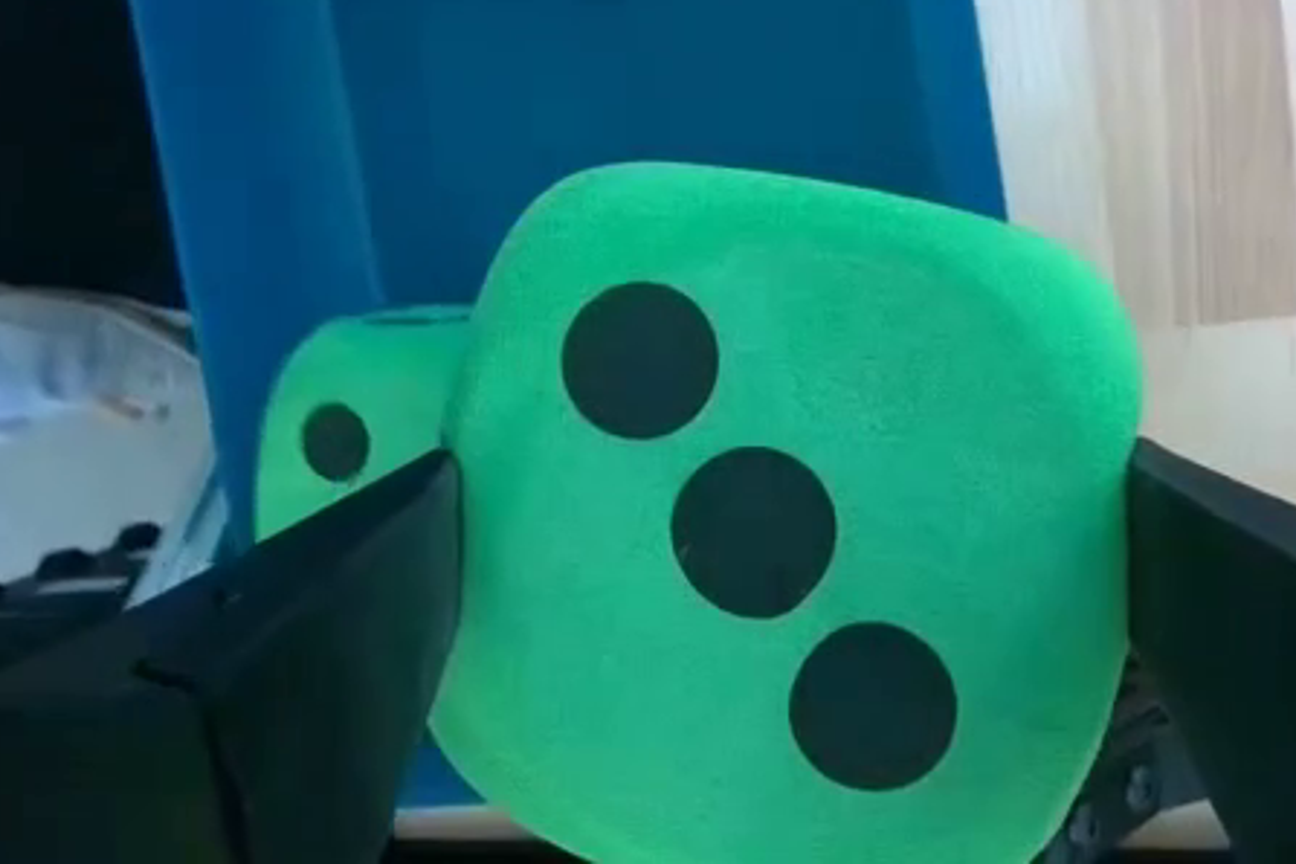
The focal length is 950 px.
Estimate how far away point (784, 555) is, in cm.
9.8
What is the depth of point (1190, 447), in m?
0.238
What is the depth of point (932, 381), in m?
0.098
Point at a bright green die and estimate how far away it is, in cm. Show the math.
Position in the image: (795, 546)
Edge pixels: (466, 504), (1120, 541)
Span in the image = sqrt((1120 - 466)^2 + (541 - 504)^2) = 655 px
Physical span ≈ 6.8 cm
Distance = focal length * physical span / span in the image = 950 * 6.8 / 655 = 9.9 cm
